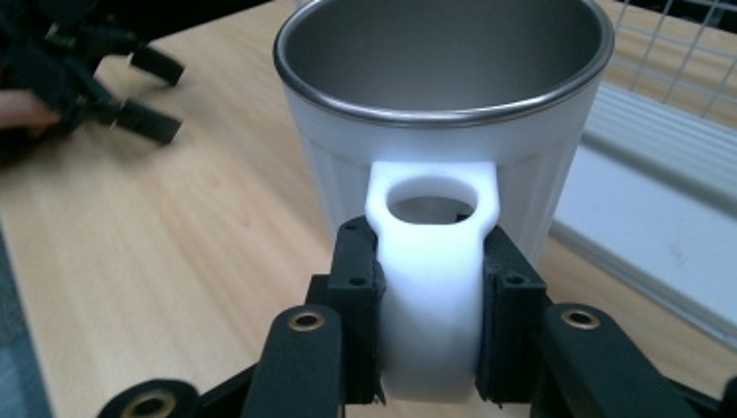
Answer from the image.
<question>Relative to point (479,229), how far back does point (138,91) sit?
(A) 22 cm (B) 14 cm (C) 32 cm</question>
<answer>(C)</answer>
<question>From the camera, how far is point (162,241)?
(A) 27 cm (B) 18 cm (C) 58 cm (D) 40 cm</question>
<answer>(A)</answer>
<question>Is point (688,68) nearer than 90 cm to the camera or not?
(A) Yes (B) No</question>
<answer>(A)</answer>
<question>What's the length of the vector from point (696,257) to point (732,156)?
(A) 34 cm (B) 10 cm (C) 62 cm (D) 18 cm</question>
<answer>(B)</answer>
<question>How far into the scene is point (334,387), counting from the camera?
(A) 5 cm (B) 10 cm</question>
<answer>(A)</answer>
<question>Point (696,257) is less than 10 cm from camera, true?
(A) No (B) Yes</question>
<answer>(A)</answer>
<question>i need the depth for point (732,156)
(A) 8 cm (B) 18 cm (C) 26 cm (D) 12 cm</question>
<answer>(C)</answer>
